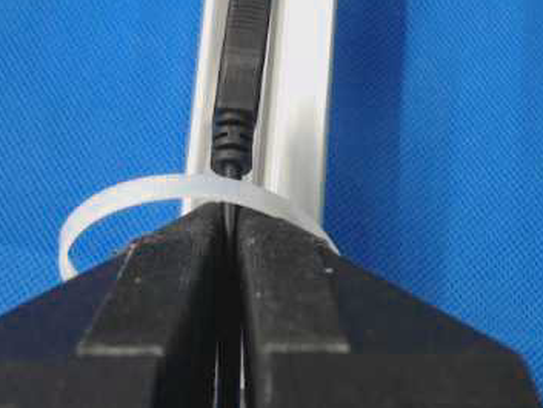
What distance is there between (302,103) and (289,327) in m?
0.133

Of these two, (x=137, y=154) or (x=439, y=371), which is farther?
(x=137, y=154)

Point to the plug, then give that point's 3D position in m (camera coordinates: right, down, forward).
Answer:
[242, 60], at (-0.005, -0.024, 0.164)

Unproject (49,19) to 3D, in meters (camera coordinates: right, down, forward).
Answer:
(-0.056, -0.046, 0.249)

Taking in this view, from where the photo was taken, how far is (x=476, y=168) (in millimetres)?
249

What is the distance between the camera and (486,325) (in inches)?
9.20

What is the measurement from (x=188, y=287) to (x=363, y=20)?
16.7 cm

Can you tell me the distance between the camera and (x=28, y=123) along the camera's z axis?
237mm

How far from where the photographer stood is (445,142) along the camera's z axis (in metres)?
0.250

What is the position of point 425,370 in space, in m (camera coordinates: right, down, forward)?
(0.012, 0.013, 0.080)

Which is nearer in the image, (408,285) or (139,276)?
(139,276)

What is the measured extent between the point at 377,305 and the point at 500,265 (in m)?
0.147

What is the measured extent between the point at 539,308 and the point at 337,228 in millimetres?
51

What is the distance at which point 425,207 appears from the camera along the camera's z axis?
243mm

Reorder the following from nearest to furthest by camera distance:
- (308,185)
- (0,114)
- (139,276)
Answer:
(139,276)
(308,185)
(0,114)

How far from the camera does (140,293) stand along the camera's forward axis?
4.09 inches

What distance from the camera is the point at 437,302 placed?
0.771ft

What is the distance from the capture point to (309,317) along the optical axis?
0.311ft
